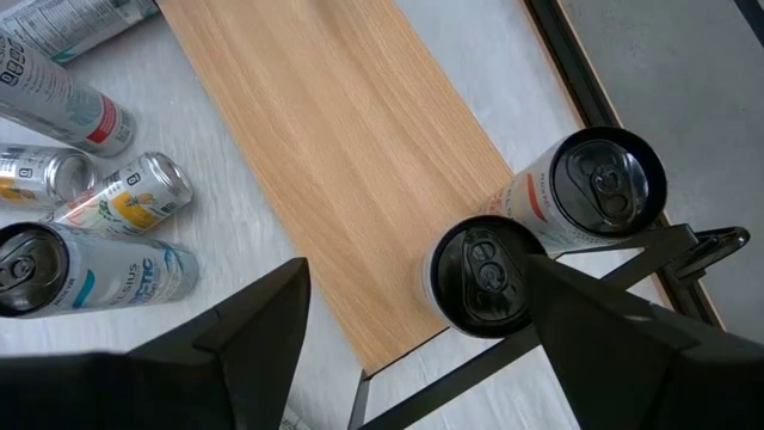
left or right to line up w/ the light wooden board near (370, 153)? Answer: left
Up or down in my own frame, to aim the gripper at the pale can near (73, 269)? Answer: down
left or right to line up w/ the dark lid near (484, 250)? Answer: right
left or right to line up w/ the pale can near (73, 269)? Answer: left
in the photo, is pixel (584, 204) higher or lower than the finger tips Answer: higher
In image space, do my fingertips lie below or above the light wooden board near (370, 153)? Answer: below
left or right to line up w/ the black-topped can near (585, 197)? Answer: right
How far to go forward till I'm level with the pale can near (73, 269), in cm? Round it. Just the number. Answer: 10
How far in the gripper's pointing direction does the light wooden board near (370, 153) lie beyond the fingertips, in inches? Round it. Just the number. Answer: 10
